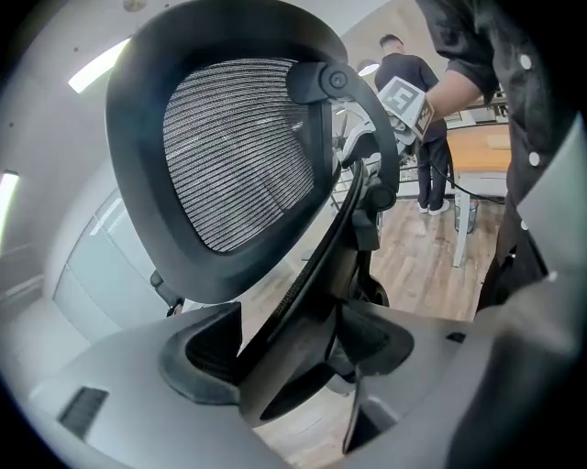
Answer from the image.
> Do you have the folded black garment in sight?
nope
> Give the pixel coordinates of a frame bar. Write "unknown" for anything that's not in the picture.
(x=316, y=256)
